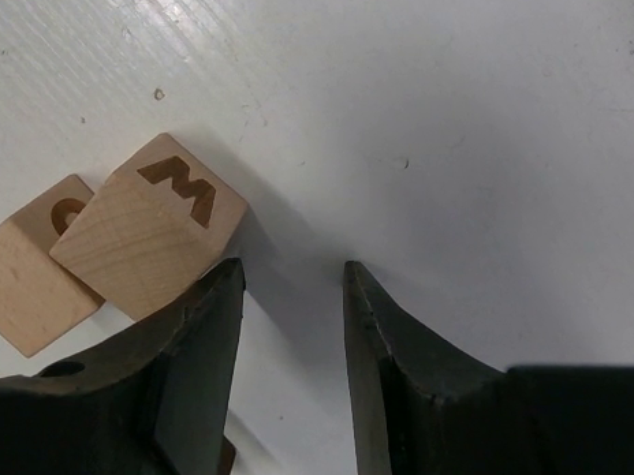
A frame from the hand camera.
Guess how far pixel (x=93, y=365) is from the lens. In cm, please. 7.9 cm.
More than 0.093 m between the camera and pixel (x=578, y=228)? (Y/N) Y.
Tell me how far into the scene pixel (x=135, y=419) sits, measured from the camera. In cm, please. 6.8 cm.
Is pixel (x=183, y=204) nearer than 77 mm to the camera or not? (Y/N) N.
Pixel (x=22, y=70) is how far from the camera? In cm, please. 13.3 cm.
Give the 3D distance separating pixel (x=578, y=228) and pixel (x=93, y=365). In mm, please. 117 mm.
